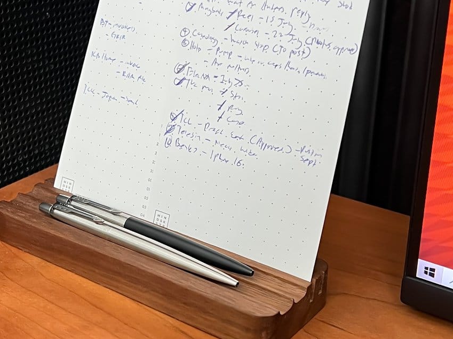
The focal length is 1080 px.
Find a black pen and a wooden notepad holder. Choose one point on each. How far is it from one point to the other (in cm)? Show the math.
Black pen: pixel (160, 235), depth ~ 59.0 cm
Wooden notepad holder: pixel (165, 283), depth ~ 56.7 cm
Difference across the image ~ 2.4 cm
Depth difference = 59.0 - 56.7 = 2.3 cm
Distance = sqrt(difference across the image**2 + depth difference**2) = sqrt(2.4**2 + 2.3**2) = 3.3 cm
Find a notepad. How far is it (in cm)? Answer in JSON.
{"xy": [219, 96], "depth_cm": 59.0}
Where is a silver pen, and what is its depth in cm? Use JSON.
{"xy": [134, 240], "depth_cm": 59.2}
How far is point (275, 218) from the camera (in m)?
0.57
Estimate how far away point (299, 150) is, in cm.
56.2
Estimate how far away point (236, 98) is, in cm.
58.4
